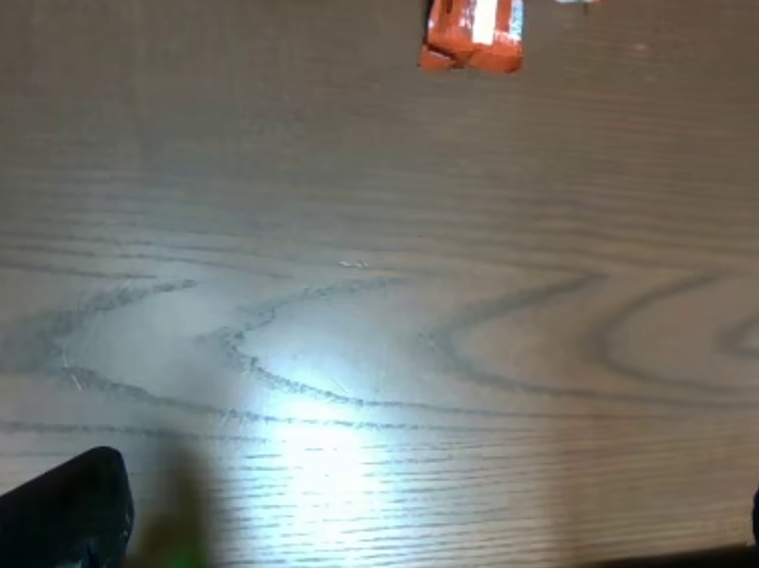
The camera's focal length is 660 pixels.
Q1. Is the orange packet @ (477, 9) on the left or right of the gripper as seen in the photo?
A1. Right

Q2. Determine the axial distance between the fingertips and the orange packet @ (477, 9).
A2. Roughly 0.255 m

